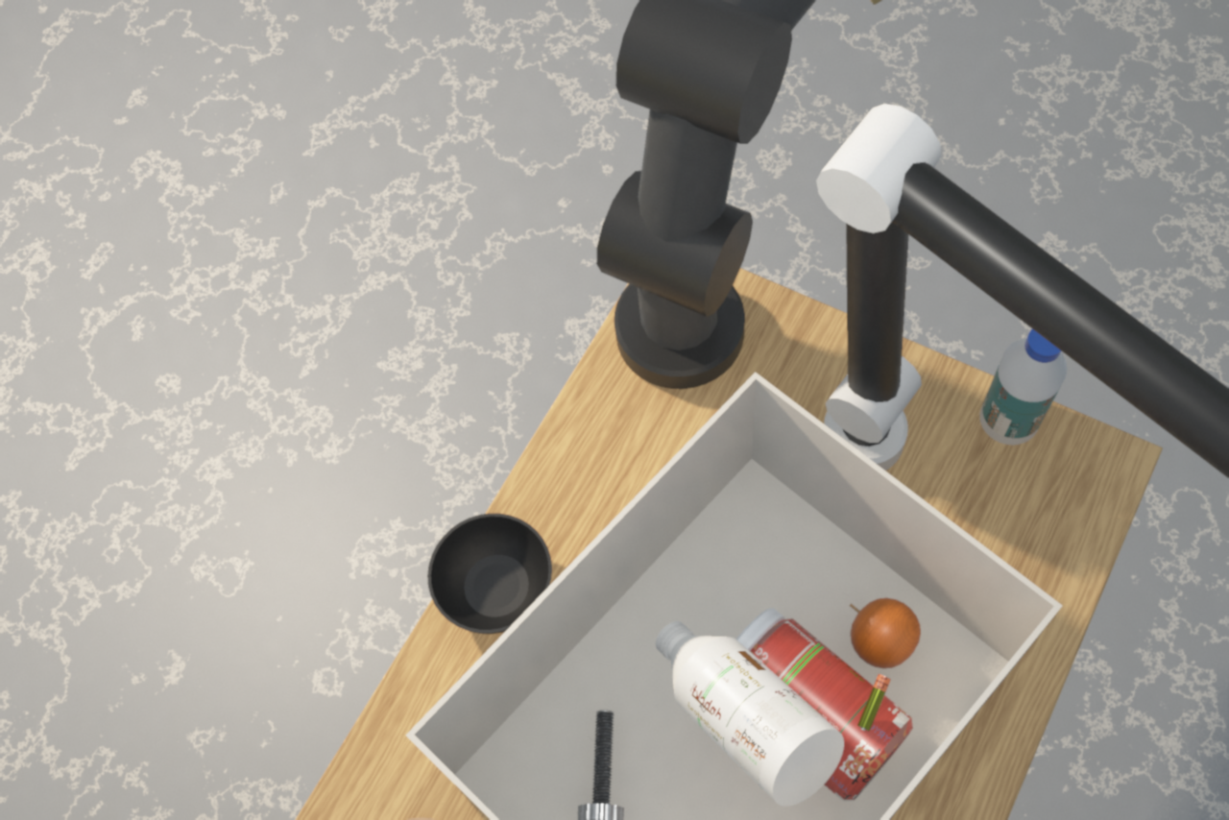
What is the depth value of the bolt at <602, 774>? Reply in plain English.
The bolt at <602, 774> sits about 43.3 inches away.
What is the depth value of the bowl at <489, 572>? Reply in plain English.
The bowl at <489, 572> sits about 47.6 inches away.
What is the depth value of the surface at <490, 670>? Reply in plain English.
The surface at <490, 670> sits about 40.5 inches away.
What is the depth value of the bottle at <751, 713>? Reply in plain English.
The bottle at <751, 713> sits about 38.5 inches away.
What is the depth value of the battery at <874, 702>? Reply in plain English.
The battery at <874, 702> sits about 40.7 inches away.
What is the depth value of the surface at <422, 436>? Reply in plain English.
The surface at <422, 436> sits about 81.5 inches away.
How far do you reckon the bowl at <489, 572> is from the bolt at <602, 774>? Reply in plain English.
approx 8.5 inches
